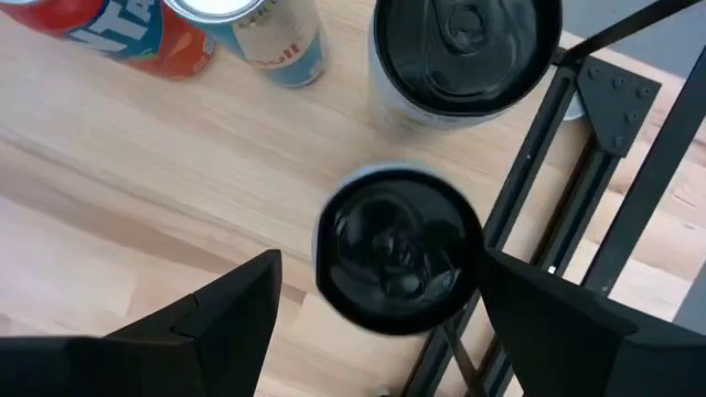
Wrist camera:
Along the tool's pointing axis, how far past the tip is the black lid at (467, 50)? No need to be exact.
Answer: 19 millimeters
does the gripper need to shift right to line up with the black lid at (467, 50)
1. No
2. Yes
Answer: 2
For a straight-on approach to the can at (268, 29), what lateral and vertical repositioning does the gripper need first?
1. right 46 millimeters / down 71 millimeters
2. left 46 millimeters / up 71 millimeters
3. right 46 millimeters / up 71 millimeters
4. left 46 millimeters / down 71 millimeters
Answer: 2
If I'm looking through this camera, how far away is the can at (268, 29)?
1. 150 millimeters
2. 103 millimeters
Answer: 1
